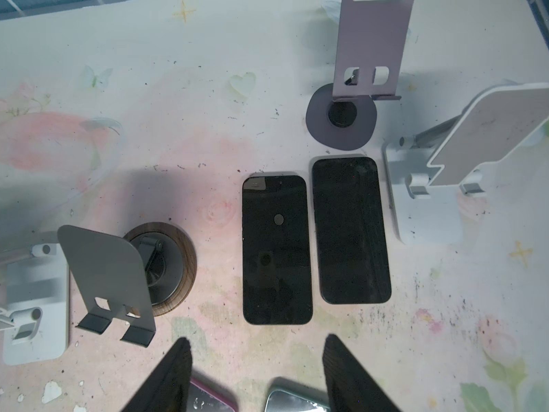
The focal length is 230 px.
The alignment correction needed for the white folding stand at (x=434, y=160) in the tool frame is 0.157 m right and 0.037 m up.
The phone at (x=274, y=196) is positioned to the gripper's right.
Along the tool axis, the white folding stand at (x=434, y=160) sits beyond the tool tip by 0.136 m.
